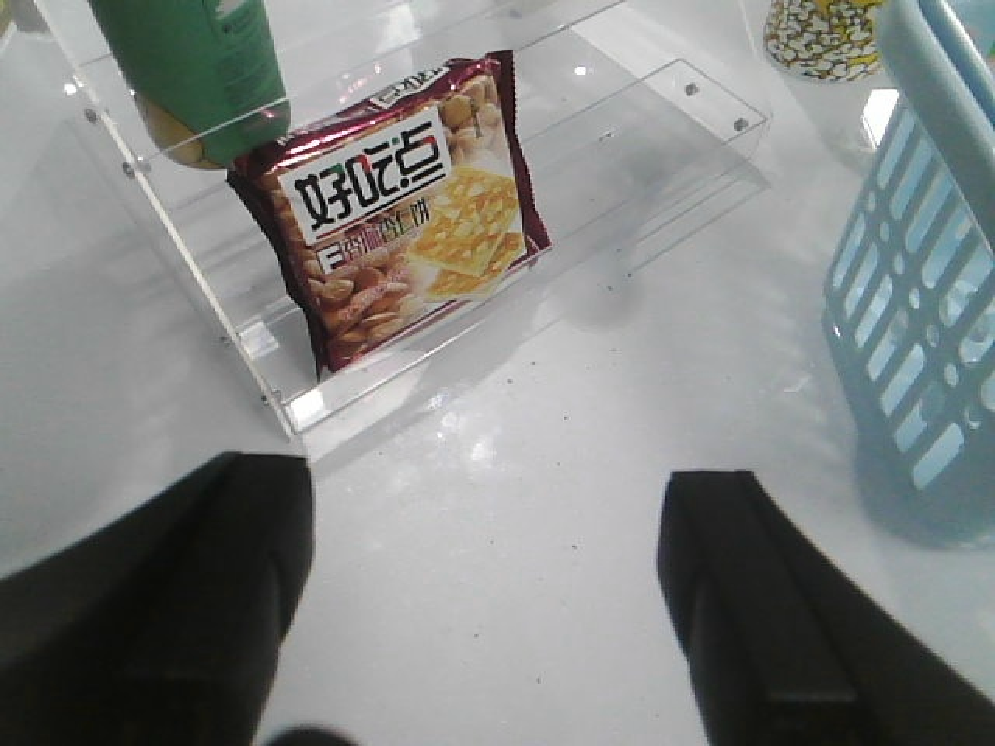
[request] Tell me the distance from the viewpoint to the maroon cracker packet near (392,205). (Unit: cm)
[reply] Approx. 35.1 cm.
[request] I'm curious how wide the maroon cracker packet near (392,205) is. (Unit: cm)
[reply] Approx. 13.4 cm.
